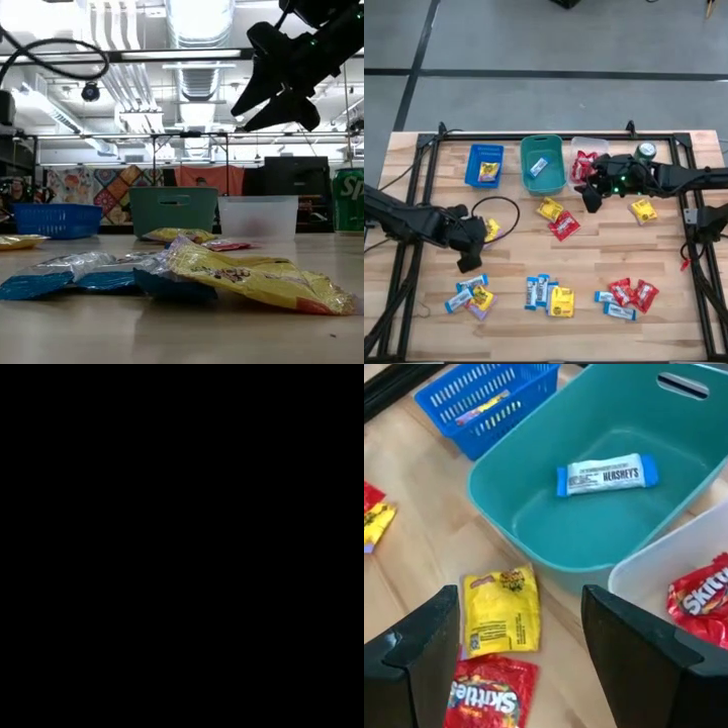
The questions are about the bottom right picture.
### How far to the side of the end effector does the teal bin at (705,426) lie? Use centimeters.
Right 16.6 cm

### Robot, how far up or down in your own frame do you need to shift to line up with the teal bin at (705,426)? Use centimeters.
Up 5.3 cm

### Looking at the gripper, is the red packet at (490,697) off to its left or its right?
Left

